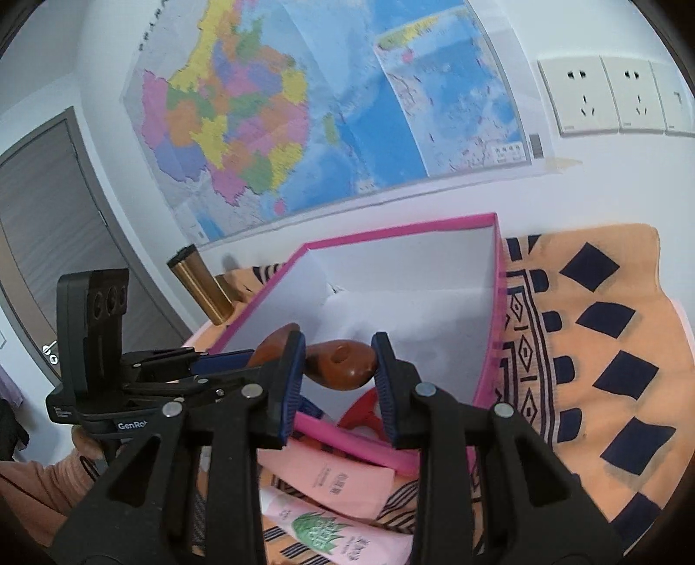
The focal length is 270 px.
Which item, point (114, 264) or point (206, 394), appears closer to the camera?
point (206, 394)

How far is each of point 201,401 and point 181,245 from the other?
0.885 m

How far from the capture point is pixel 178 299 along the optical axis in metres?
1.371

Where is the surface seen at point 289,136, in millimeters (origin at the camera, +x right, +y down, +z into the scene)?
(-73, -209, 367)

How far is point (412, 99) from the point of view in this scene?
25.2cm

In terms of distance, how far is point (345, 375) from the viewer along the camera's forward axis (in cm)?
10.2

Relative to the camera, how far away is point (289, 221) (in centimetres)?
48.2

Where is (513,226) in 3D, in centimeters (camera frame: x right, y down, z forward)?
(21.9, -5.8, 27.6)

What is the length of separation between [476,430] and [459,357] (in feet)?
0.701

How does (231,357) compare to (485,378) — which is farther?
(231,357)

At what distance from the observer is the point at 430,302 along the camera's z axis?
1.102 feet

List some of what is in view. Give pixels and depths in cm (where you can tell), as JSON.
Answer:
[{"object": "white wall", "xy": [435, 204], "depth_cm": 32.3}, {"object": "large coloured map", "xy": [304, 109], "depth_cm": 32.5}, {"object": "grey door", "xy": [48, 226]}]

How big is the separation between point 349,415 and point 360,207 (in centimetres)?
28.1

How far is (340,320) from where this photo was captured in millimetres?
397

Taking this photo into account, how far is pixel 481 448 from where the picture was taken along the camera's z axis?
0.191ft

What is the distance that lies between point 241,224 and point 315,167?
0.878 feet

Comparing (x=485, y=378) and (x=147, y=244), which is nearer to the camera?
(x=485, y=378)

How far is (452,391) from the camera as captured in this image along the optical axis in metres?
0.224
